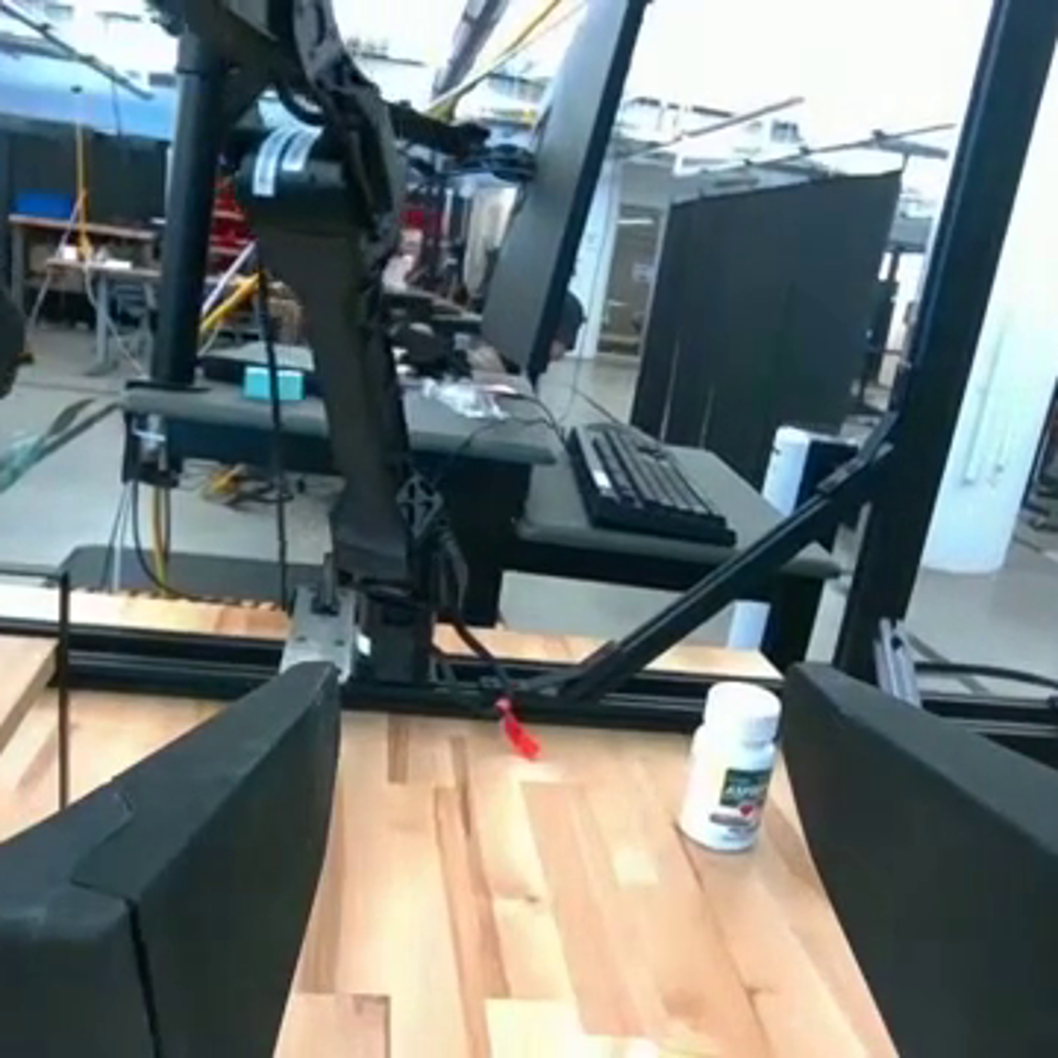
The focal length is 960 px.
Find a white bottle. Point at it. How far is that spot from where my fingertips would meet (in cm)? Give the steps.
Where the fingertips would meet: at (567, 705), depth ≈ 11.0 cm
White bottle: at (733, 768), depth ≈ 56.9 cm
Forward = object depth − fingertip depth = 56.9 − 11.0 = 45.9 cm
Right of the fingertips ≈ 14.2 cm
Down from the fingertips ≈ 11.9 cm
Total distance = √(forward² + right² + down²) = √(45.9² + 14.2² + 11.9²) = 49.5 cm
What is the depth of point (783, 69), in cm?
421.0
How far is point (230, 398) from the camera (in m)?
1.002
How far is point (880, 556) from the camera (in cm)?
69.9
